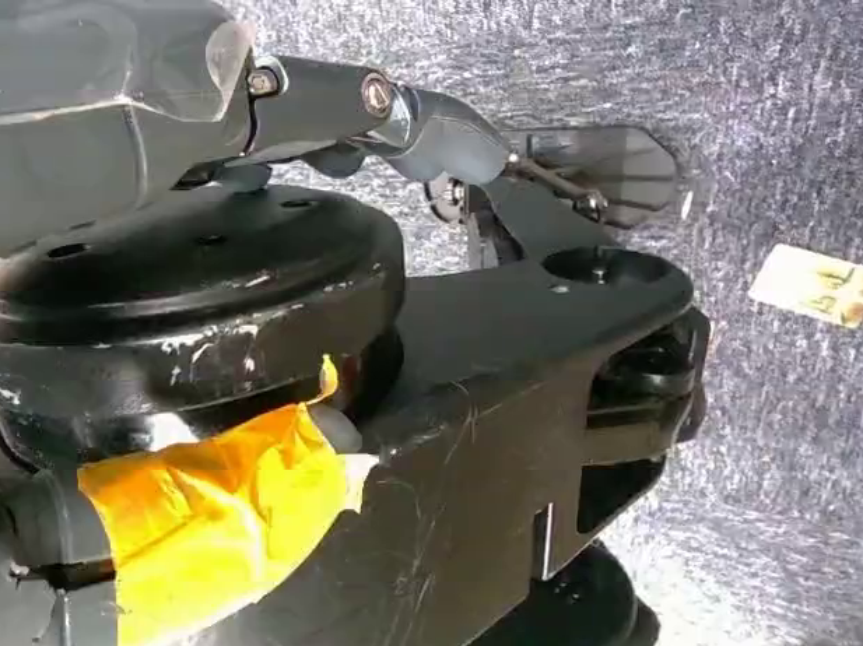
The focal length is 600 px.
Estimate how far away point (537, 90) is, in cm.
58.2
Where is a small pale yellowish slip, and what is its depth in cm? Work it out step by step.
Position in the image: (818, 284)
Endpoints: (811, 316), (827, 256)
Size in pixels = sqrt((827 - 811)^2 + (316 - 256)^2) = 62 px
Real size: about 5.8 cm
Depth = focal length * real size / size in pixels = 600 * 5.8 / 62 = 56.1 cm
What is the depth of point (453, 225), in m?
0.648
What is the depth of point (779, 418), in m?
0.634
